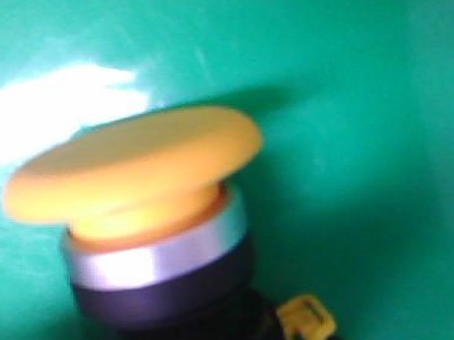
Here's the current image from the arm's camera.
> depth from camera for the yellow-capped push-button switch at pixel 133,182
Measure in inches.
3.4 in.
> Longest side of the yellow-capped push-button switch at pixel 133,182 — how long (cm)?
3.9 cm.
